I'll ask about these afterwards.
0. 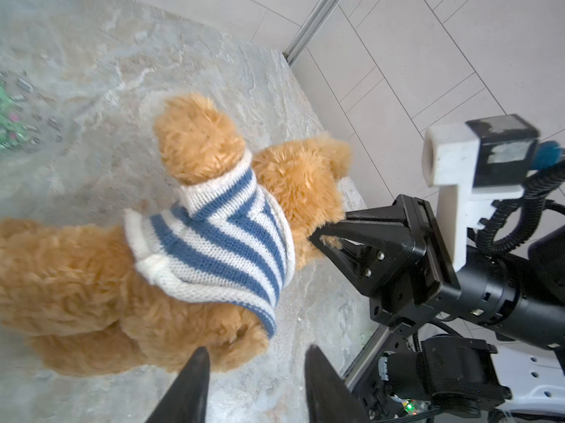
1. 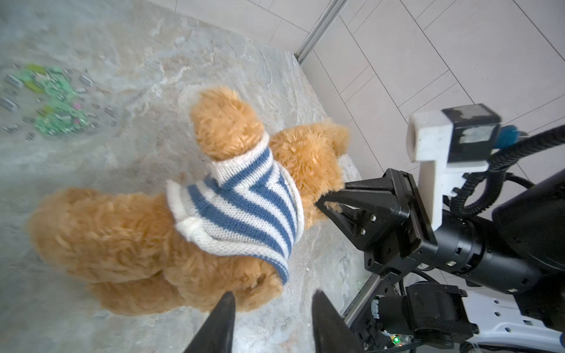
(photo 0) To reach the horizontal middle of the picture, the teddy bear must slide right.
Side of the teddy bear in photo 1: left.
